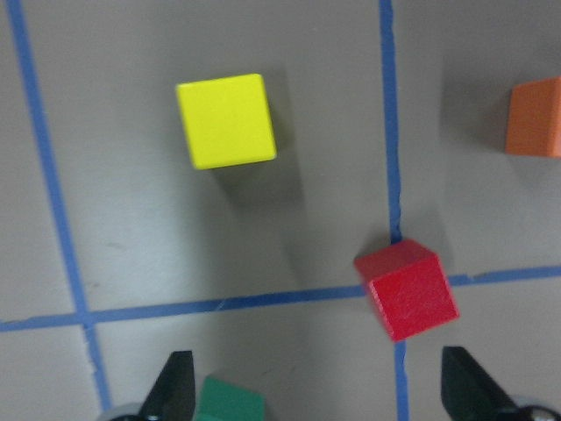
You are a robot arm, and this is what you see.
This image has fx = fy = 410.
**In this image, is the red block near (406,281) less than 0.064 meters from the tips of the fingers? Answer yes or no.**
No.

